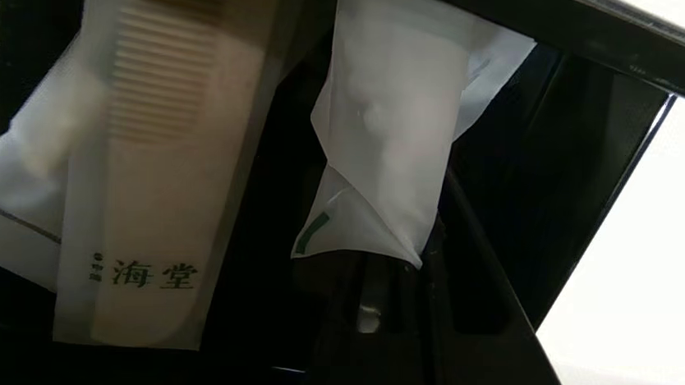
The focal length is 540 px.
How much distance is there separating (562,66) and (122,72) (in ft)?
0.32

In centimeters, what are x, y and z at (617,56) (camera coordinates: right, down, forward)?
(4.2, -2.1, 8.0)

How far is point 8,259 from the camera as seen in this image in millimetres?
136

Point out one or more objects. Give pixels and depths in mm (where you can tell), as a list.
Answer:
- small clear packet (388,140)
- bagged comb (167,140): 121 mm

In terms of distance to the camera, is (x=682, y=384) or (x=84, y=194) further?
(x=682, y=384)

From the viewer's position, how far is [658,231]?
35.3 centimetres

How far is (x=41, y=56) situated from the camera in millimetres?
118

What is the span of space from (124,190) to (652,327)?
0.37 metres

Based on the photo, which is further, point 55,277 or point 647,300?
point 647,300

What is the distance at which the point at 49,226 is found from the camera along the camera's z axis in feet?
0.43

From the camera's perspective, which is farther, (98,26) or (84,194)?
(84,194)

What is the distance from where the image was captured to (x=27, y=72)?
11.9 cm

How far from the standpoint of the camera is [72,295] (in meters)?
0.14

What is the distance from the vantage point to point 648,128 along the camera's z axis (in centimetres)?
10.3

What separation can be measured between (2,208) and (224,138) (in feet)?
0.18

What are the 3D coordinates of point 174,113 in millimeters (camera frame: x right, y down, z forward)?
(-37, -17, 118)

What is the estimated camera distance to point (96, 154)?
0.399 feet
